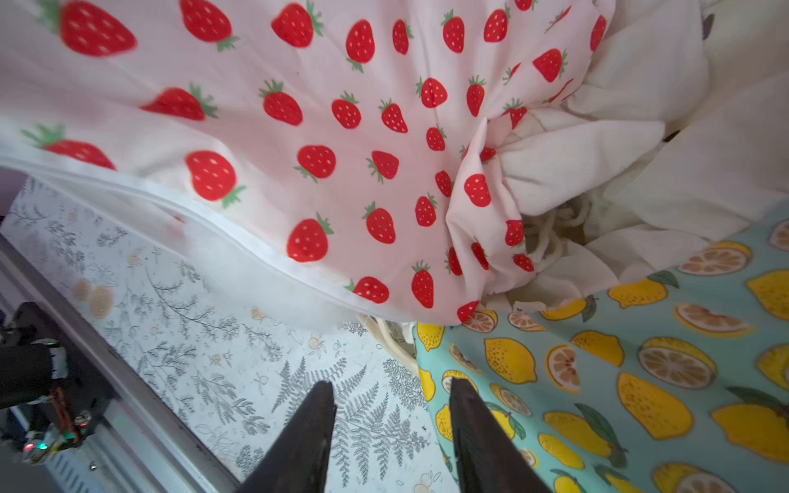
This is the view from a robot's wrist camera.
Is the lemon pillowcase at pixel (640, 383) inside 20 centimetres of the manipulator's finger tips? Reply YES or NO. Answer: YES
